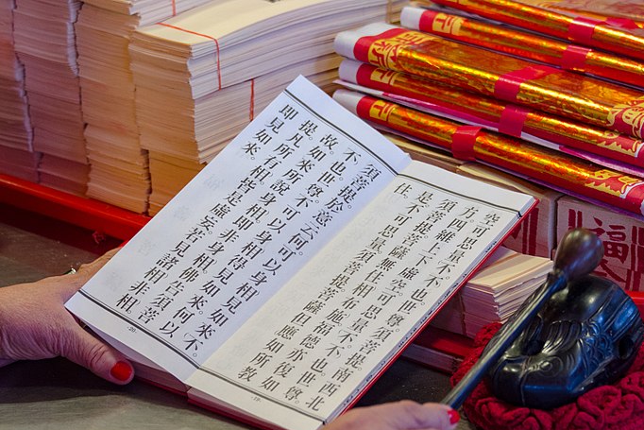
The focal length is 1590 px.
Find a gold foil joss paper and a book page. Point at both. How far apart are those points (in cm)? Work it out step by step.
Gold foil joss paper: at (538, 162), depth ≈ 97.6 cm
Book page: at (239, 231), depth ≈ 92.2 cm
Difference across the image ≈ 18.4 cm
Depth difference = 97.6 − 92.2 = 5.4 cm
Straight-line distance = √(difference across the image² + depth difference²) = √(18.4² + 5.4²) = 19.2 cm
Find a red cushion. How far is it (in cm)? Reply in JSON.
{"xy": [584, 414], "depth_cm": 81.4}
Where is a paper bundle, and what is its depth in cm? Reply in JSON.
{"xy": [535, 85], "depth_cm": 99.3}
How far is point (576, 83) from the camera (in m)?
1.00
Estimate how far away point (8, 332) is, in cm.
89.6
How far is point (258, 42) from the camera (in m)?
1.05
